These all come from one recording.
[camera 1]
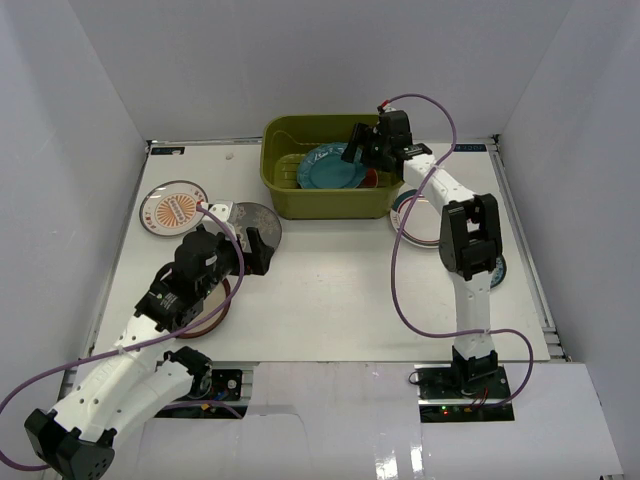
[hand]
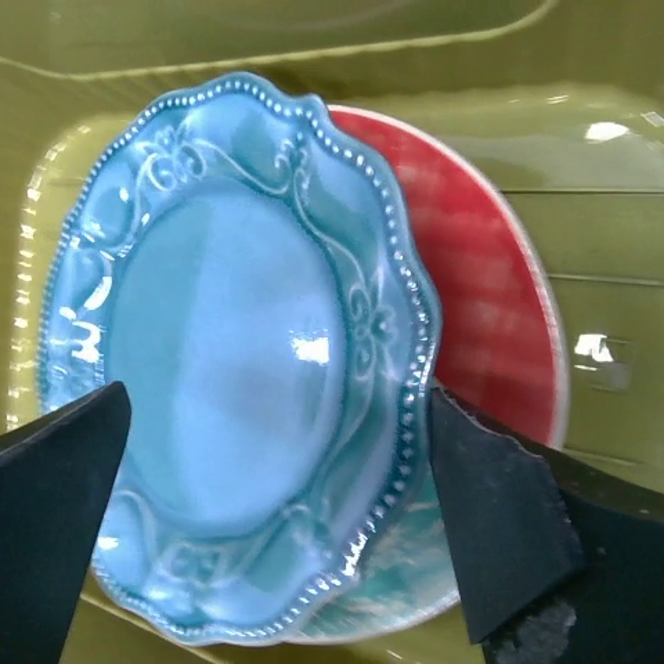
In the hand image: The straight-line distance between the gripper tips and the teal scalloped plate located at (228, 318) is five centimetres.
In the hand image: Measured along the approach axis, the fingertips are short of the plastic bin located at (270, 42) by thirteen centimetres.
